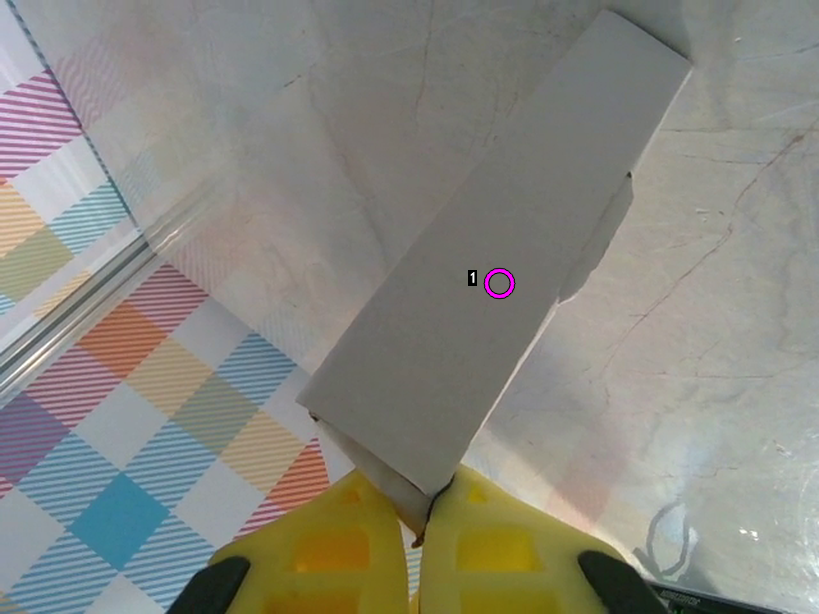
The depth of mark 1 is 95 mm.
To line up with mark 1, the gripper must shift right.
